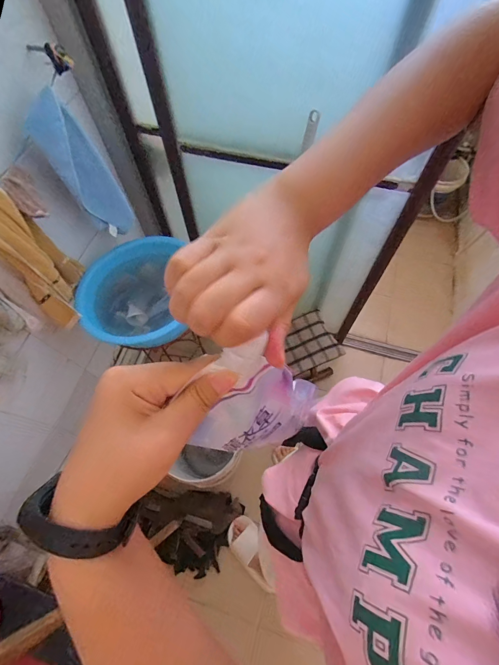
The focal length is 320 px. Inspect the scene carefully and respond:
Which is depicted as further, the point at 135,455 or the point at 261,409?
the point at 261,409

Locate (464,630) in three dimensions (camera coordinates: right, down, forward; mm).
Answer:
(95, 132, 142)

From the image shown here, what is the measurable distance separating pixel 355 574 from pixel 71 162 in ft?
2.843

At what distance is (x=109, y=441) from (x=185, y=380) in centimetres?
5.4

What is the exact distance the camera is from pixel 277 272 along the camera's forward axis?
0.199 meters

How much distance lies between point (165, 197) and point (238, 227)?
956 mm

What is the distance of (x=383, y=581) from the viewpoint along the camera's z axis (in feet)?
0.578

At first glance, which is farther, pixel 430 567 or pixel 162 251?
pixel 162 251

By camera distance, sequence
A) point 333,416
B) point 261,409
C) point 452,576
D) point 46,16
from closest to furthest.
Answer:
1. point 452,576
2. point 261,409
3. point 333,416
4. point 46,16

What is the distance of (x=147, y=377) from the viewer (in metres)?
0.196

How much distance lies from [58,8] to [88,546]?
96.9 centimetres

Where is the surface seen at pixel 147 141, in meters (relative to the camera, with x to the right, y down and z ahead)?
(-0.279, -0.527, 0.885)

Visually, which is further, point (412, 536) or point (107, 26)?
point (107, 26)

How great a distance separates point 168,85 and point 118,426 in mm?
819

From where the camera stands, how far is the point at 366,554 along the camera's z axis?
0.197 meters

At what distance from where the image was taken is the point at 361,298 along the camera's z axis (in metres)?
1.231

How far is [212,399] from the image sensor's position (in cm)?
20.7

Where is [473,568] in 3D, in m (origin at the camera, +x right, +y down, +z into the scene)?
(0.107, 0.114, 0.155)

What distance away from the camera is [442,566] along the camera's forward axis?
164 millimetres

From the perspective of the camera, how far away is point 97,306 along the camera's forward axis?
2.927 feet

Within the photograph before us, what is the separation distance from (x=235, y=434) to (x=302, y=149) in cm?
71.2

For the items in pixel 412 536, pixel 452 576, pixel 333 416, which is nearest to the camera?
pixel 452 576

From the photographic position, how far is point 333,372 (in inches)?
55.66
